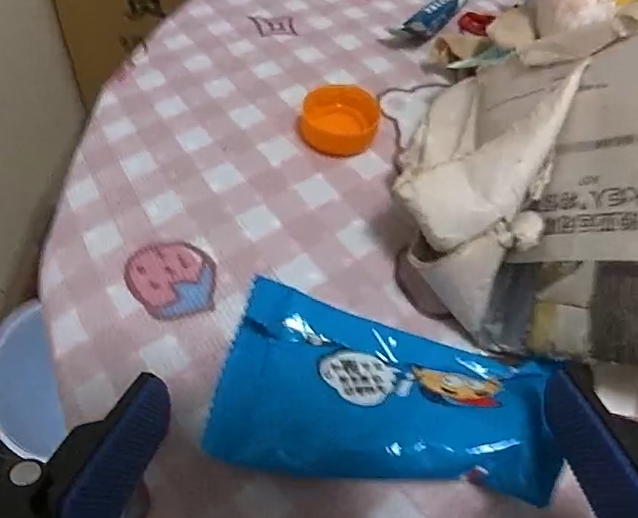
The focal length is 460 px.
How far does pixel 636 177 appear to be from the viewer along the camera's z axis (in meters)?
0.101

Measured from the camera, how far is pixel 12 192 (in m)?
0.781

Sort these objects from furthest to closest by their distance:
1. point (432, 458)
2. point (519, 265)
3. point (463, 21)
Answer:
point (463, 21) > point (519, 265) > point (432, 458)

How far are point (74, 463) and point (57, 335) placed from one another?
0.204 feet

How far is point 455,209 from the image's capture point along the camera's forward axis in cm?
12.0

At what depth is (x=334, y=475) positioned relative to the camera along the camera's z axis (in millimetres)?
103

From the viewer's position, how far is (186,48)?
0.659 ft

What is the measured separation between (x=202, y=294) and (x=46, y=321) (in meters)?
0.053

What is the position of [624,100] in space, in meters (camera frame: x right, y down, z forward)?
(0.087, -0.045, 0.105)

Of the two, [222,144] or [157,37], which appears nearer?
[222,144]

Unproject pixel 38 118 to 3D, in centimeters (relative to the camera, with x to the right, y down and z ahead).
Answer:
(-61.6, -29.6, 82.8)

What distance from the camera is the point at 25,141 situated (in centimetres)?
79.7

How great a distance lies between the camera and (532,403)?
110 mm

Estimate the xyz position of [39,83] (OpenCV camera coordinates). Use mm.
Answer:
(-605, -366, 798)

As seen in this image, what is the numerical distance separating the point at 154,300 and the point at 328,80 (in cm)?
12.2

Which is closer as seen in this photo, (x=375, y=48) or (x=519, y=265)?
(x=519, y=265)

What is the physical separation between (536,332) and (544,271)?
0.017 metres

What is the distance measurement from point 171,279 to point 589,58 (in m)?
0.147

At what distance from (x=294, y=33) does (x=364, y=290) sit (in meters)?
0.147

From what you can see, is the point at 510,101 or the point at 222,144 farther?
the point at 222,144

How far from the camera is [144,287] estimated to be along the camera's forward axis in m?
0.133

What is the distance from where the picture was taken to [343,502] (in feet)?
0.343

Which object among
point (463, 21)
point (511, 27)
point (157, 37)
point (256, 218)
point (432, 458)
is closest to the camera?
point (432, 458)
